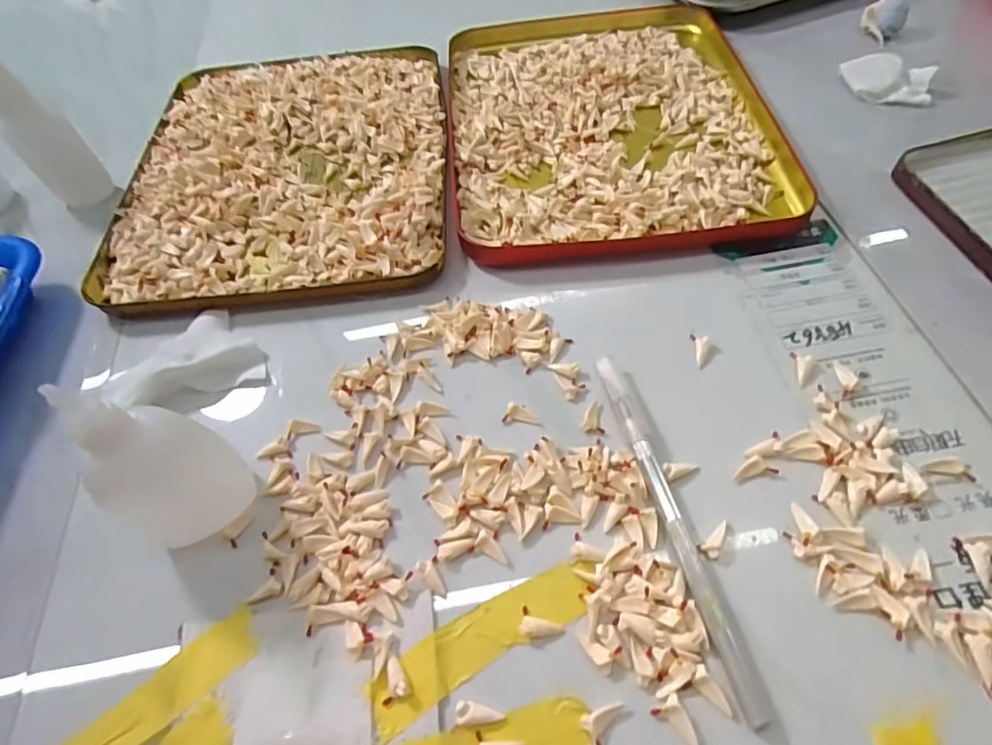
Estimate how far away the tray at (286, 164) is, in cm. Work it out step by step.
Endpoints: (82, 280), (444, 242)
Physical size ~ 23.6 cm
Size in pixels = sqrt((444 - 82)**2 + (280 - 242)**2) = 364 px
Focal length ~ 540 px
Depth = focal length * physical size / size in pixels = 540 * 23.6 / 364 = 35.0 cm
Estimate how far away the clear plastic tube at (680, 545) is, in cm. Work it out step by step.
Endpoints: (607, 358), (765, 726)
Physical size ~ 16.0 cm
Size in pixels = sqrt((765 - 607)**2 + (726 - 358)**2) = 400 px
Depth = focal length * physical size / size in pixels = 540 * 16.0 / 400 = 21.6 cm
